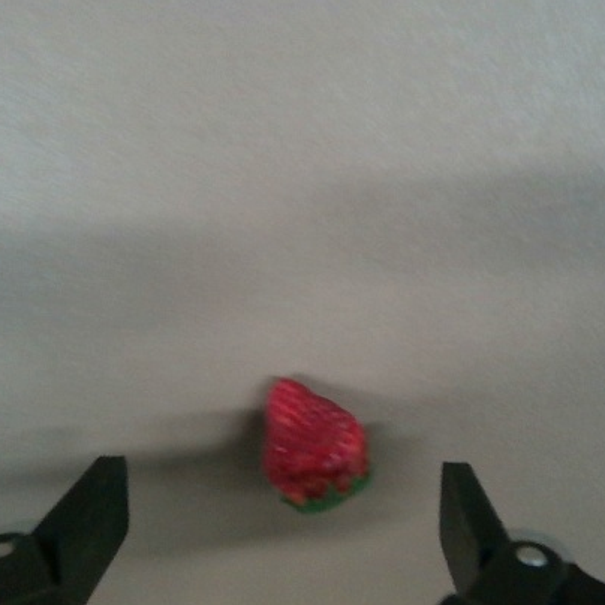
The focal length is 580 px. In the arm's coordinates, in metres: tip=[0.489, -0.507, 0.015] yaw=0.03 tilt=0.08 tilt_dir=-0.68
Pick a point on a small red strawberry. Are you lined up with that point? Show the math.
Small red strawberry: pixel (313, 455)
Going straight down, the gripper lands at: (284, 498)
Offset right in the picture ≈ 0.009 m
Offset up in the picture ≈ 0.014 m
Picture right, in the arm's axes = (cos(yaw), sin(yaw)) = (cos(0.03), sin(0.03)) = (1.000, 0.030)
Picture up, in the arm's axes = (-sin(yaw), cos(yaw)) = (-0.030, 1.000)
Move = offset right × picture right + offset up × picture up = 0.009 × (1.000, 0.030) + 0.014 × (-0.030, 1.000) = (0.009, 0.014) m
Goal = tip + move = (0.489, -0.507) + (0.009, 0.014) = (0.498, -0.493) m
Length of the move = √(0.009² + 0.014²) = 0.017 m
Lined up (within 0.02 m)? 0.017 < 0.02, so yes
